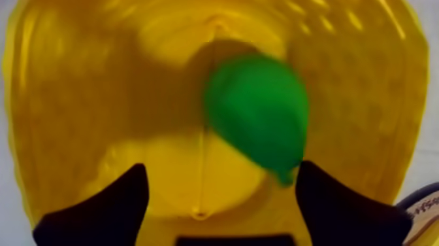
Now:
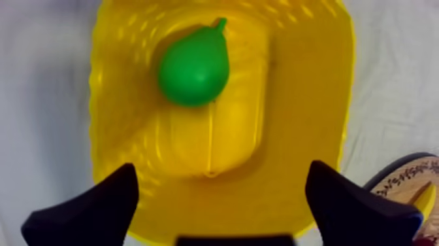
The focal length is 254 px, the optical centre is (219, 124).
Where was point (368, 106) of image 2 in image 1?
hidden
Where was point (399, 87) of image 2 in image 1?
[429, 110]
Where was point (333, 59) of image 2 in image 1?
[387, 99]
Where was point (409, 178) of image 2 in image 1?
[424, 209]
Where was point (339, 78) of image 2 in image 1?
[393, 130]
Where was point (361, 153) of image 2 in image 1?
hidden
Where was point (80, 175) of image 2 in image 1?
hidden
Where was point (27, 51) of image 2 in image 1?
out of view
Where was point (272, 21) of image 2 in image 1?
[295, 24]
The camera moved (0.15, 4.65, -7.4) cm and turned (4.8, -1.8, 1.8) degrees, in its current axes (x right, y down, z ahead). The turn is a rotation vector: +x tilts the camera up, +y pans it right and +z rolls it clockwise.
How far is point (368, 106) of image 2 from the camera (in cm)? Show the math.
Match in image 1: hidden, so can't triangulate
Estimated depth ≈ 30.0 cm
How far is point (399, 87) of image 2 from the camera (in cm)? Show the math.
Match in image 1: (429, 110)
Lens distortion: too large to triangulate
Estimated depth ≈ 29.7 cm
